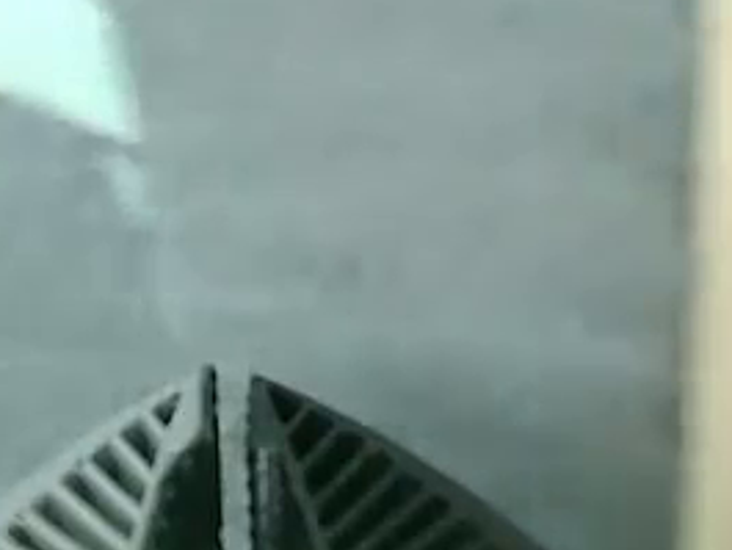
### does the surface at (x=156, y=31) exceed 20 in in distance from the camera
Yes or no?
no

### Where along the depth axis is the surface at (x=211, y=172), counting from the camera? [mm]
188

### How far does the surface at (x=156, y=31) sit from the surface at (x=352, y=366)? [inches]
2.5

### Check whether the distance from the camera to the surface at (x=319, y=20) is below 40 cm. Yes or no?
yes

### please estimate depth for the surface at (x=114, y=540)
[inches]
4.0

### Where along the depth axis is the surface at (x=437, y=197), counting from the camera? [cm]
18.9

